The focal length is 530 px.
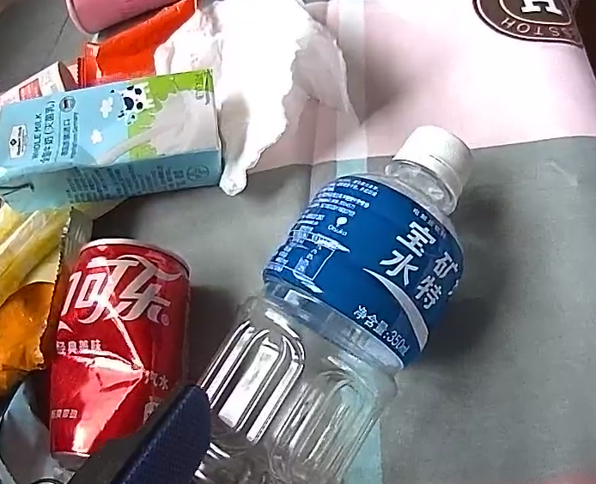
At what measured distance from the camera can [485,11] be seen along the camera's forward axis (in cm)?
28.5

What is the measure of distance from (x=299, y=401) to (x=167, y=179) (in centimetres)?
15.0

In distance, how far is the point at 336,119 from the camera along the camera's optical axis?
0.275 metres

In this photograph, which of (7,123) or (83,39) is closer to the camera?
(7,123)

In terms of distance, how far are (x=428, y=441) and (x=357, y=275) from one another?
0.078 meters

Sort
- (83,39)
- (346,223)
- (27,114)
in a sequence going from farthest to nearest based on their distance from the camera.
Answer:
(83,39) → (27,114) → (346,223)

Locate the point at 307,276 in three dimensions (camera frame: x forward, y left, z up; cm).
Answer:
(16.9, -0.3, -1.1)

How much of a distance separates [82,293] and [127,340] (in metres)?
0.031

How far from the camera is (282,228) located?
0.836ft

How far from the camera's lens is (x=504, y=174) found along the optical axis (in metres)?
0.232

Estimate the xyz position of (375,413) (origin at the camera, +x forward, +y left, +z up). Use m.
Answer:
(0.171, -0.025, -0.058)

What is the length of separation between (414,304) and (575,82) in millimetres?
168

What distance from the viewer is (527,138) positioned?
23.6 cm

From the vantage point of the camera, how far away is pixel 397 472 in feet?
0.623

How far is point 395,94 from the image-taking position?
272 mm

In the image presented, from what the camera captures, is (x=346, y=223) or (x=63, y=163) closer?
(x=346, y=223)

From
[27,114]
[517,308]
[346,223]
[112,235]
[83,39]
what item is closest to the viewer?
[346,223]

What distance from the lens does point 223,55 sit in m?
0.290

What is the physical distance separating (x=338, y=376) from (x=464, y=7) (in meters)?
0.244

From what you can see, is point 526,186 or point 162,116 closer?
point 526,186

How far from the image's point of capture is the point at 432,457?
188mm

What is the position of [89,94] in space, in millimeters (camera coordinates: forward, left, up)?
(252, 111, 73)

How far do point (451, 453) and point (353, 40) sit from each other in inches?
9.25
